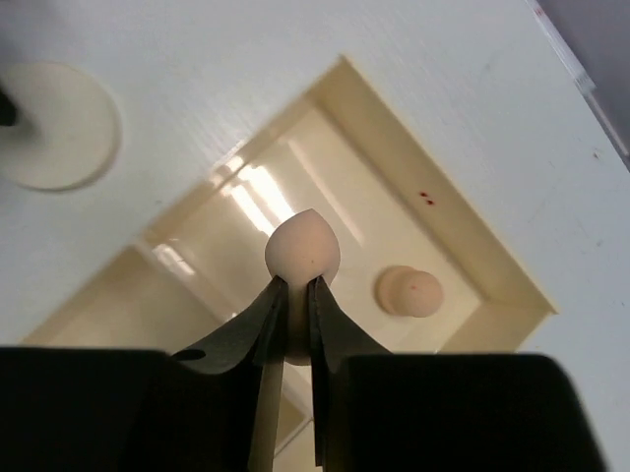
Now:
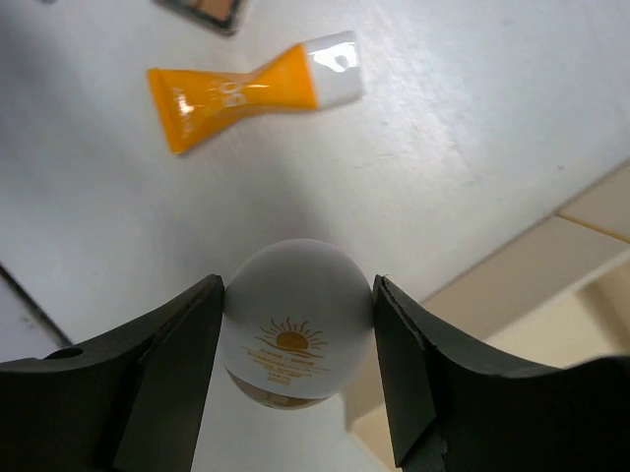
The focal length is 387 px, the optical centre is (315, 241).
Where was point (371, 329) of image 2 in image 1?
moved
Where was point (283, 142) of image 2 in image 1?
out of view
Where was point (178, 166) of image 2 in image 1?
out of view
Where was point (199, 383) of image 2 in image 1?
on the gripper
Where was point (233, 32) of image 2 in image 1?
out of view
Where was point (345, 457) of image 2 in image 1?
out of view
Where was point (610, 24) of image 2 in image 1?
[159, 96]
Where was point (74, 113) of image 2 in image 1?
out of view
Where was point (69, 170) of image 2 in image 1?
out of view
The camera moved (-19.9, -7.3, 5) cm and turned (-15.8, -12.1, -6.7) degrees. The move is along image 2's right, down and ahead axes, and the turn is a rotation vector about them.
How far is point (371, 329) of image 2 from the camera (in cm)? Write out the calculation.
Match in image 1: it moved, so can't triangulate
Depth by eye: about 14.6 cm
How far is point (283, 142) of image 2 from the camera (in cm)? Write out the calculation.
Match in image 1: out of view, so can't triangulate
Depth by eye: about 23.1 cm
